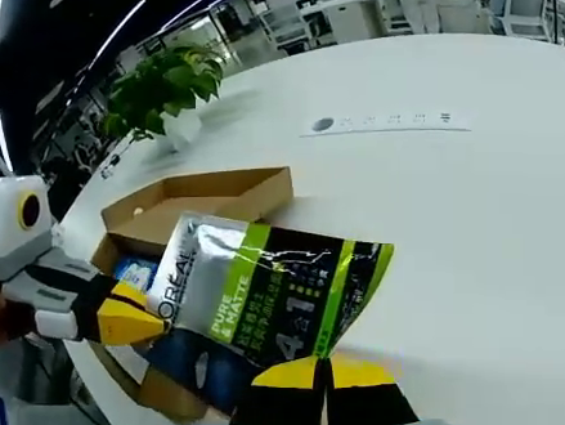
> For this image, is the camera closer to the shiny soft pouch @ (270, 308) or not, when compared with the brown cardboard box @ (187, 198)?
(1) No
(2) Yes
(2) Yes
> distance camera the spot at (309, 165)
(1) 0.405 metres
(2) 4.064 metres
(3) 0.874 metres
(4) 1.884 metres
(1) 0.405 metres
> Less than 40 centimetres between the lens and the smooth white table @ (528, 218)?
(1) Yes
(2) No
(1) Yes
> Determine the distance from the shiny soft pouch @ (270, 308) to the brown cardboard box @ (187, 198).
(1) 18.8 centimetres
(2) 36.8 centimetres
(2) 36.8 centimetres
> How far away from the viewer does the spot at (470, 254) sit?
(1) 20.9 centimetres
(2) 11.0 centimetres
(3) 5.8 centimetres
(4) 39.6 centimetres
(1) 20.9 centimetres
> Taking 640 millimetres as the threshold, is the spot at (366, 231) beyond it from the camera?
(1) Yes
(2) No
(2) No
